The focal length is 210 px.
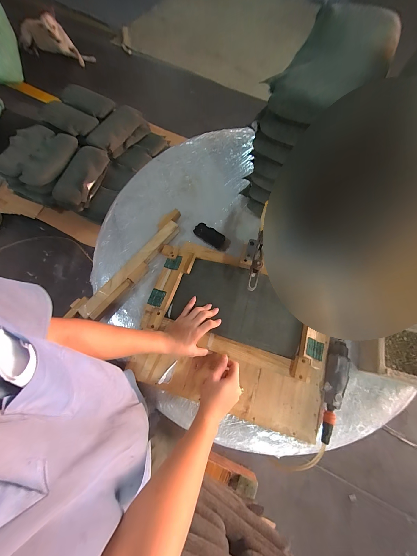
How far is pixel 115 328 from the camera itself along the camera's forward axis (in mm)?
464

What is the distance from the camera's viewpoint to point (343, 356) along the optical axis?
594 mm

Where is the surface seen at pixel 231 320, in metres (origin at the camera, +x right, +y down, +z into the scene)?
(0.065, 0.117, 0.593)

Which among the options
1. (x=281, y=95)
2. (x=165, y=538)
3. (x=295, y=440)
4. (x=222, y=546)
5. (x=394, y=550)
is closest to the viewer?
(x=165, y=538)

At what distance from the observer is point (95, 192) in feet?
5.12

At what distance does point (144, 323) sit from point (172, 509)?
0.37 meters

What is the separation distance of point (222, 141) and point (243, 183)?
8.75 inches

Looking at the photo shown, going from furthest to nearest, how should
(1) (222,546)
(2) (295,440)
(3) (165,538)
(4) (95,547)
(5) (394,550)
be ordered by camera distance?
1. (5) (394,550)
2. (1) (222,546)
3. (2) (295,440)
4. (3) (165,538)
5. (4) (95,547)

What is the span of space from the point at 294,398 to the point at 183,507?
0.39m

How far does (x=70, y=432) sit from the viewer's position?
24.8cm

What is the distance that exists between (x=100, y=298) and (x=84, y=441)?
0.45 meters

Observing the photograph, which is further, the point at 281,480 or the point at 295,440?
the point at 281,480

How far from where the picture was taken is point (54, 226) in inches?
67.03

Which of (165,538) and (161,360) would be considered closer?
(165,538)

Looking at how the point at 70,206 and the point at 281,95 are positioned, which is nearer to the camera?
the point at 281,95

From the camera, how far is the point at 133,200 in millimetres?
850

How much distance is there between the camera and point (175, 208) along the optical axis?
780mm

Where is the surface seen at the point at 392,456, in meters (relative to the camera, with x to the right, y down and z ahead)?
(1.083, 1.054, 1.260)

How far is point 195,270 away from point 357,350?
1.689 ft

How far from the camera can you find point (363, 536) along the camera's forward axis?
3.612 feet

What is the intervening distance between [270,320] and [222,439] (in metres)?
0.34

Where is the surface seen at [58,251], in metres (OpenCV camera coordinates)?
(-1.161, -0.204, 1.656)

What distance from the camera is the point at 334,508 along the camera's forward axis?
1148mm
